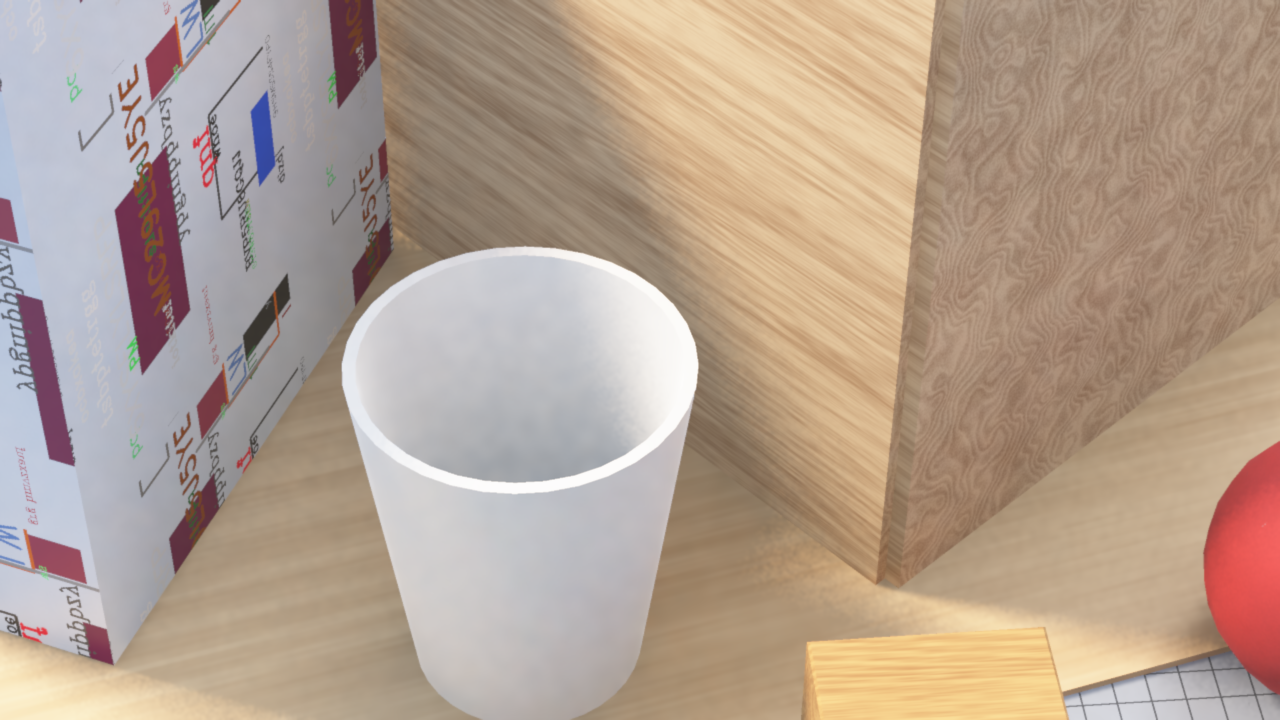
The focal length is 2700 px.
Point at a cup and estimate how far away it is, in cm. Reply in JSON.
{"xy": [523, 411], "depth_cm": 66.8}
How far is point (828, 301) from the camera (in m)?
0.65
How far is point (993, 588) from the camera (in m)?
0.69
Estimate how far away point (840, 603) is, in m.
0.69
